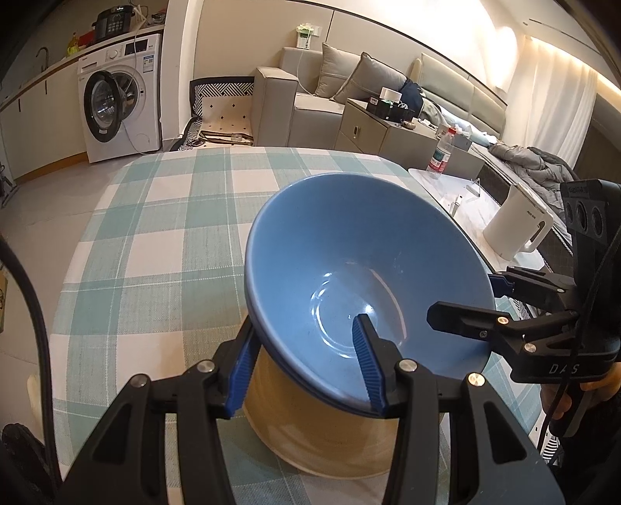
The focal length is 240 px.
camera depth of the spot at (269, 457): 14.1 cm
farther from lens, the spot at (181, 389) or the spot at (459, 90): The spot at (459, 90)
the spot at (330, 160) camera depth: 49.7 cm
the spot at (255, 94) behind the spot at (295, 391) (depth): 117.6 cm
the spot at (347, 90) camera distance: 135.0 cm
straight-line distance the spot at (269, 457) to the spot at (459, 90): 305.0 cm
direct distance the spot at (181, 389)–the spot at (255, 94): 176.8 cm
